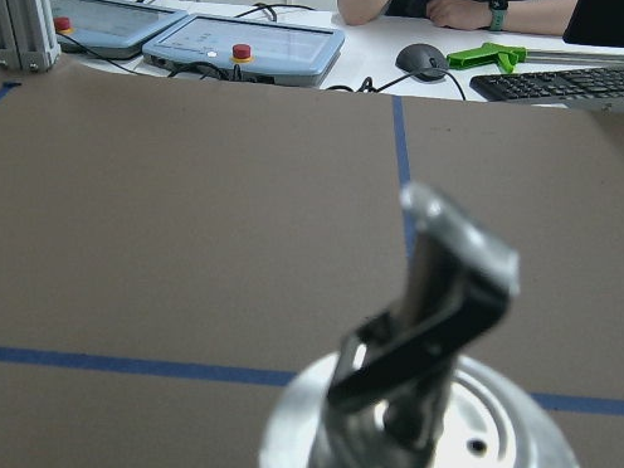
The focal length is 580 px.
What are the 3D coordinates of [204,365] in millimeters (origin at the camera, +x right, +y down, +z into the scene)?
(-58, 71, 316)

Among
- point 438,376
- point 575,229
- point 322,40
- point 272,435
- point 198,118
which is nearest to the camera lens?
point 438,376

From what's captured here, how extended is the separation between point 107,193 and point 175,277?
0.384 feet

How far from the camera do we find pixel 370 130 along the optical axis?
1.846ft

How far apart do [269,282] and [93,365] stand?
0.115 meters

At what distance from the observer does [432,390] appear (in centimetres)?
12.3

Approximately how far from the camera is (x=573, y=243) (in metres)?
0.428

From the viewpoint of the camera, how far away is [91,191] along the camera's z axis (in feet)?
1.462

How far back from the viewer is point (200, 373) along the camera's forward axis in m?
0.312

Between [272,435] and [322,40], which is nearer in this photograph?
[272,435]

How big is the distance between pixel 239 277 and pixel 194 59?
603 millimetres

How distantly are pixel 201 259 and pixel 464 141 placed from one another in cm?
29.5

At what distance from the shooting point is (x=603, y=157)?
0.544 meters

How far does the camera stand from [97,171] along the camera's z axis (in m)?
0.470

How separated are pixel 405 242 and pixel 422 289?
0.997ft

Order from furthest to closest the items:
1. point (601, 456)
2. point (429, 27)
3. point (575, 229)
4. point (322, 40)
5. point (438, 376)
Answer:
point (429, 27), point (322, 40), point (575, 229), point (601, 456), point (438, 376)

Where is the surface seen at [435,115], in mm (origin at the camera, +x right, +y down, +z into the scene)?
(128, -123, 598)

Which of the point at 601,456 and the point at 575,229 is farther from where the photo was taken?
the point at 575,229

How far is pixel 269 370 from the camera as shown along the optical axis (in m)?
0.317

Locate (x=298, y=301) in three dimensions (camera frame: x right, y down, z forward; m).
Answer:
(-0.008, 0.042, 0.361)

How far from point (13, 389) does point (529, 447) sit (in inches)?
10.23

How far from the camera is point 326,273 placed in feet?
1.263

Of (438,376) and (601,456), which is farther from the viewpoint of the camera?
(601,456)
